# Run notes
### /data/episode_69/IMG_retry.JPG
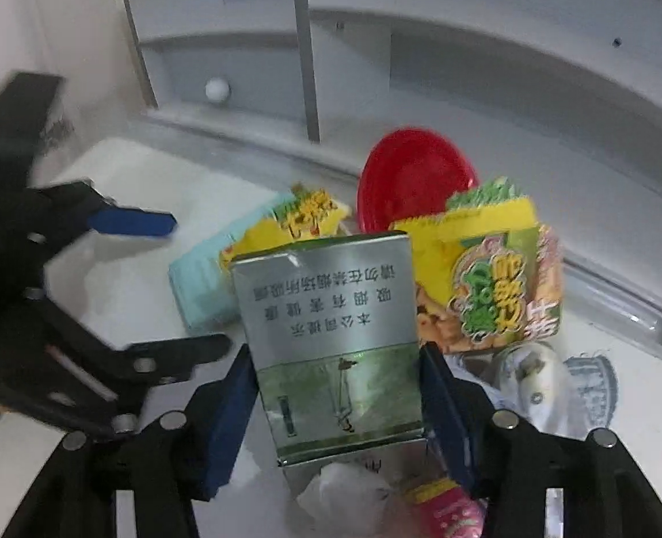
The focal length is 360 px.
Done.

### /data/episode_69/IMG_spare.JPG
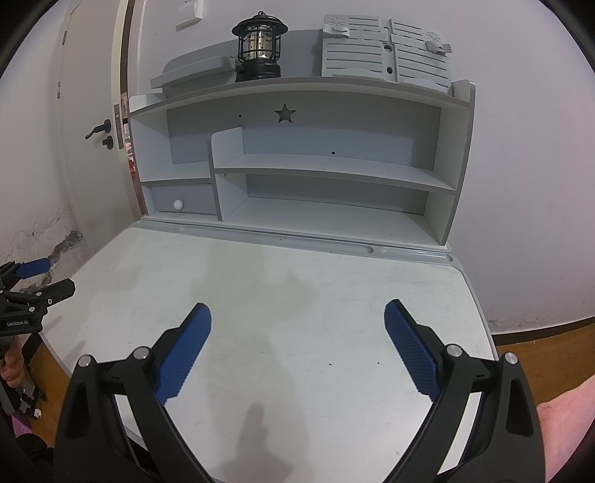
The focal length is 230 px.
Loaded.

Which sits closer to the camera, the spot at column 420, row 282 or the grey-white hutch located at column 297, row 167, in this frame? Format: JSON {"estimate": "spot at column 420, row 282"}
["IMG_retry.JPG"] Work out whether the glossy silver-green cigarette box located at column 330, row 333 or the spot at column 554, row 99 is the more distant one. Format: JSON {"estimate": "spot at column 554, row 99"}
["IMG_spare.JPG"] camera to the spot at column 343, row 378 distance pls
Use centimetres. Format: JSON {"estimate_cm": 20.7}
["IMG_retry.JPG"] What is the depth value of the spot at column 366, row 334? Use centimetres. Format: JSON {"estimate_cm": 11.0}
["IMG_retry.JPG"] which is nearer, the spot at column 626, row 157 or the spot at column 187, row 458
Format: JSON {"estimate": "spot at column 187, row 458"}
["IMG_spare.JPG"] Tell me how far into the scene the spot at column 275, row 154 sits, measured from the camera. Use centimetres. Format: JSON {"estimate_cm": 51.8}
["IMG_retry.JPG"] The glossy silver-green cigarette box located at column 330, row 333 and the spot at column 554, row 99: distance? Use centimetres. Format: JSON {"estimate_cm": 32.6}
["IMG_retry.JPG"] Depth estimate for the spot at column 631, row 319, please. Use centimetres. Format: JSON {"estimate_cm": 17.1}
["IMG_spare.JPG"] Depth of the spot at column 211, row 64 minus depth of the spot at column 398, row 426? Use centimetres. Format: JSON {"estimate_cm": 20.7}
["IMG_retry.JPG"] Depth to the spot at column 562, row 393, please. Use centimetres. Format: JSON {"estimate_cm": 10.9}
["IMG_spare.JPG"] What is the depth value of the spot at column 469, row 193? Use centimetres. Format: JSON {"estimate_cm": 46.6}
